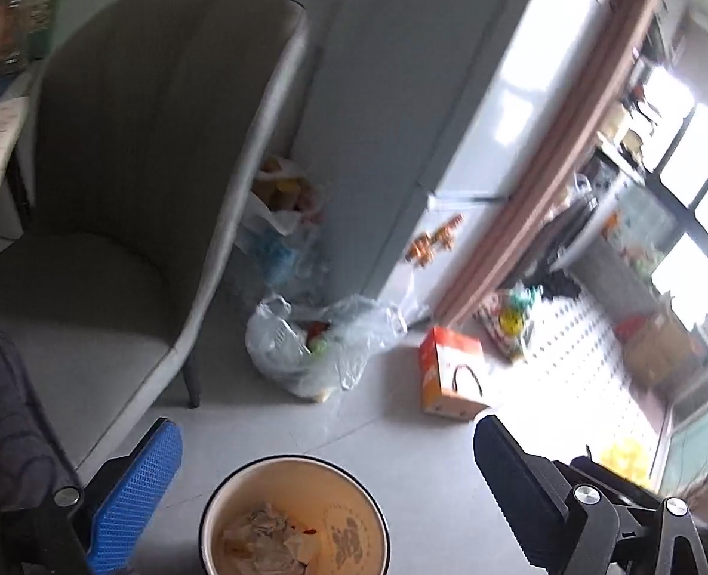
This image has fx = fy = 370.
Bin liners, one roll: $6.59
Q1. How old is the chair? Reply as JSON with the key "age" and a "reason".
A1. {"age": null, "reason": "The photo can't show how old the chair is."}

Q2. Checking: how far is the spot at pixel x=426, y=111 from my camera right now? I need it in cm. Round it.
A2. 72 centimetres

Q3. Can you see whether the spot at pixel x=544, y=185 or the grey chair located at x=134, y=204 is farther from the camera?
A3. the spot at pixel x=544, y=185

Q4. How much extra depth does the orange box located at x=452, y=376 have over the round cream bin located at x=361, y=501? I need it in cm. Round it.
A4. 64 centimetres

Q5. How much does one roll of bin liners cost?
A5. $6.59 per roll

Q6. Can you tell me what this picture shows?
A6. It is a tilted view of a room with a chair, plastic bags, a box and an open bin on a grey floor, with a bright windowed area beyond, and gripper fingers at the bottom edge.

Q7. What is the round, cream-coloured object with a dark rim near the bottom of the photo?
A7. It is an open waste bin with some rubbish inside.

